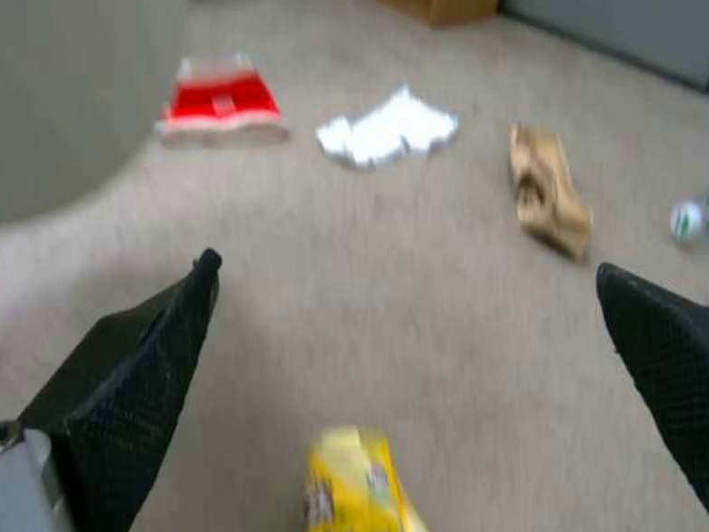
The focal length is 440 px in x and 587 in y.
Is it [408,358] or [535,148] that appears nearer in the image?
[408,358]

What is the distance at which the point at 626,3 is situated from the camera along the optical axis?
1104mm

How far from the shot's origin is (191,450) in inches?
11.98

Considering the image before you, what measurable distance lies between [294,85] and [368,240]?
0.347 meters

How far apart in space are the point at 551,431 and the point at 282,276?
25.4cm

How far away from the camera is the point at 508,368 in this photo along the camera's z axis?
14.57 inches

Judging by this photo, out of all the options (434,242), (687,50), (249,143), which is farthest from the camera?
(687,50)

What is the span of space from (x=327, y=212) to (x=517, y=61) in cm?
69.3

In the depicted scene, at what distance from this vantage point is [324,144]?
23.45 inches

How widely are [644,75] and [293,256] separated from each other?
1067 mm

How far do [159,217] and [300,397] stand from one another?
0.226m

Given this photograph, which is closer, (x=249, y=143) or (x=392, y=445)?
(x=392, y=445)

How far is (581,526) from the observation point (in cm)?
28.0

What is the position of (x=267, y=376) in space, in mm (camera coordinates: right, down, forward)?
(-67, 65, 347)

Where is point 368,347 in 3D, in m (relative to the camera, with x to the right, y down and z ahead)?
(0.012, 0.052, 0.374)

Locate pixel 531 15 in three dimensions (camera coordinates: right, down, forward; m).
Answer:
(0.509, -0.539, 1.257)

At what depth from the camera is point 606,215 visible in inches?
22.35

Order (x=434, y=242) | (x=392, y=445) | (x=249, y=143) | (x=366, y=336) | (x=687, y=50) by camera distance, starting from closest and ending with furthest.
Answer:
(x=392, y=445)
(x=366, y=336)
(x=434, y=242)
(x=249, y=143)
(x=687, y=50)

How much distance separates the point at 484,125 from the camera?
71.8 cm

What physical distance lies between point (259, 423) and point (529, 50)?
0.999 m

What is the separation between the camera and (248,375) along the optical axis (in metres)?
0.347

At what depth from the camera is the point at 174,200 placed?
48.1 centimetres

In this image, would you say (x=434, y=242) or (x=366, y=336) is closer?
(x=366, y=336)
